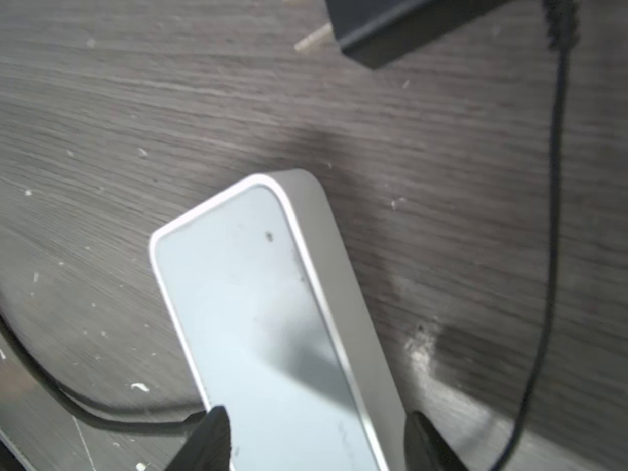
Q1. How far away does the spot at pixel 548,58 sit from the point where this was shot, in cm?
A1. The spot at pixel 548,58 is at a depth of 7.8 cm.

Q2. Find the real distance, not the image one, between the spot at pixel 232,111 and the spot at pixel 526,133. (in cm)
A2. The estimated distance from the spot at pixel 526,133 to the spot at pixel 232,111 is 9.5 cm.

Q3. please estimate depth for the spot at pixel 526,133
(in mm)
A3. From where the picture was taken, the spot at pixel 526,133 is about 83 mm away.

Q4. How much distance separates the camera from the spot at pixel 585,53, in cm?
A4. The camera is separated from the spot at pixel 585,53 by 7.5 cm.

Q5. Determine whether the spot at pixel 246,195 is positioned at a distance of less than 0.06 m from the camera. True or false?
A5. false

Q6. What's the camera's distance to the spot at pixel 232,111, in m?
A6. The z-distance from the camera to the spot at pixel 232,111 is 0.126 m.

